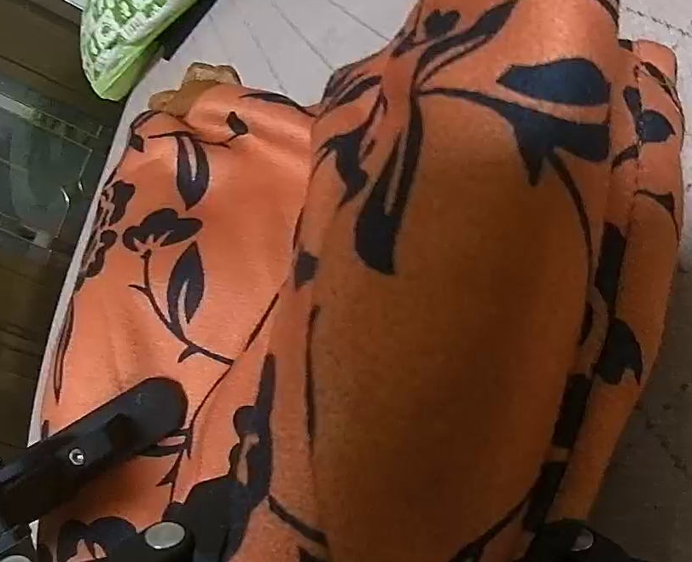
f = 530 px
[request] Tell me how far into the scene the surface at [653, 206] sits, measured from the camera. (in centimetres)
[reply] about 8.4cm
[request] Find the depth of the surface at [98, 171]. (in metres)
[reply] about 1.207m
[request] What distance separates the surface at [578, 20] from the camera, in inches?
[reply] about 2.5in
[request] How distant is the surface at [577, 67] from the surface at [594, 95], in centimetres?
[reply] about 0.4cm
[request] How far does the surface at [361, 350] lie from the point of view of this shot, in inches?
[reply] about 2.5in
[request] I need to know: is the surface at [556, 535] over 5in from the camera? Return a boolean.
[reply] false
